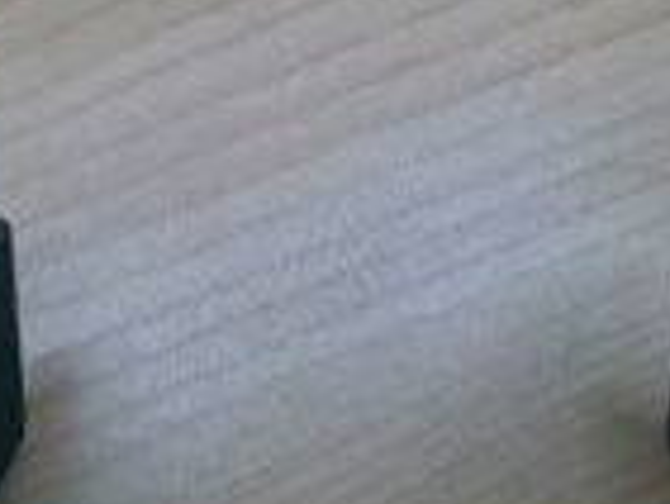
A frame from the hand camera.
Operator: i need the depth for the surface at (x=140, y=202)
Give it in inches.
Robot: approx. 4.7 inches
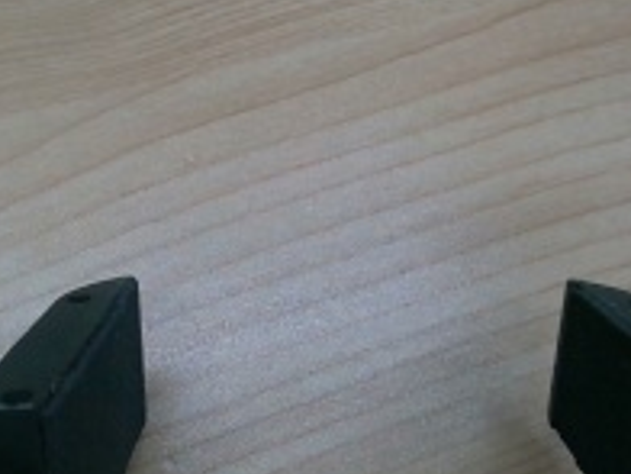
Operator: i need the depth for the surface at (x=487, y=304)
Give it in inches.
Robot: approx. 4.8 inches
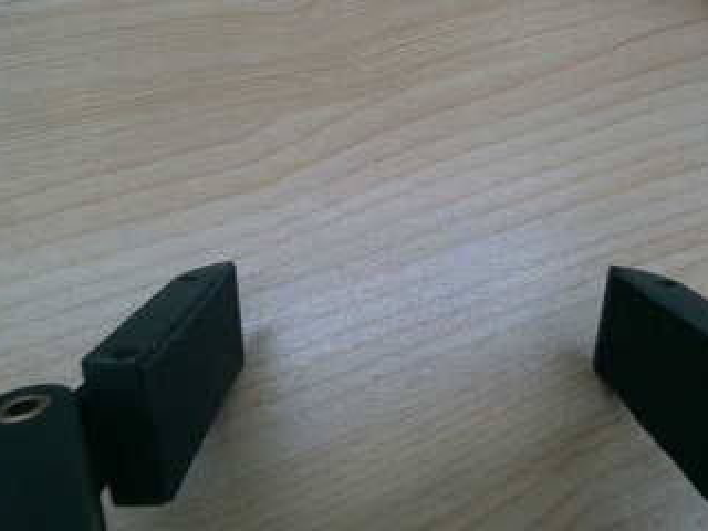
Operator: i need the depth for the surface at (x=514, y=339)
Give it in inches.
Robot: approx. 4.2 inches
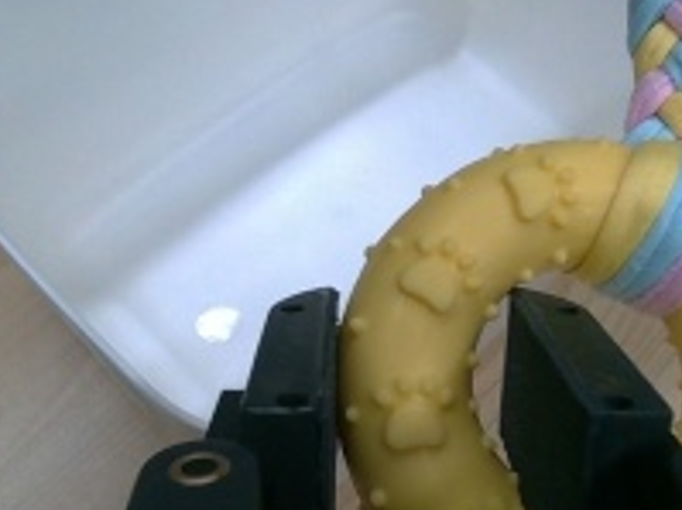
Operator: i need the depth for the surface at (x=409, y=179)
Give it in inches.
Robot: approx. 14.2 inches
